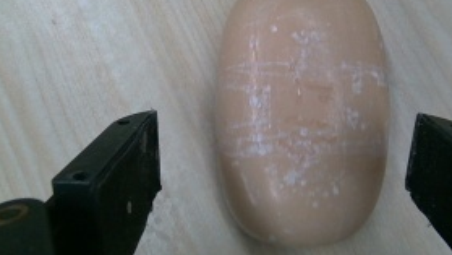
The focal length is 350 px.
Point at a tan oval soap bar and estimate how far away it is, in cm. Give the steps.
Position in the image: (303, 109)
Endpoints: (216, 110), (388, 110)
Size in pixels = 388 - 216 = 172 px
Physical size ~ 5.6 cm
Depth = focal length * physical size / size in pixels = 350 * 5.6 / 172 = 11.4 cm
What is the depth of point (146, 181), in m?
0.085
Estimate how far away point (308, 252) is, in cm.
13.8
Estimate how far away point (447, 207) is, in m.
0.080
